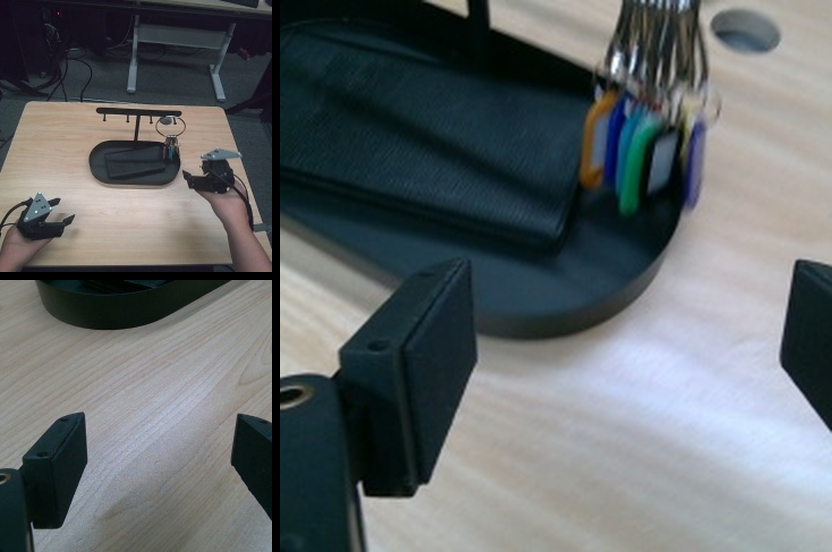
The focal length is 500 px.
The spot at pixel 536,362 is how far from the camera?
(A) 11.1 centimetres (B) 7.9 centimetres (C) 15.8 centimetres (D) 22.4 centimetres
D
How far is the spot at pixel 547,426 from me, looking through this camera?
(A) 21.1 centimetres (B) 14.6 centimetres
A
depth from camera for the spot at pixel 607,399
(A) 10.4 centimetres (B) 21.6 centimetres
B
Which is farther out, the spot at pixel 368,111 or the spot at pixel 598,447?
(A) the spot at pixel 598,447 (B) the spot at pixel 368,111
B
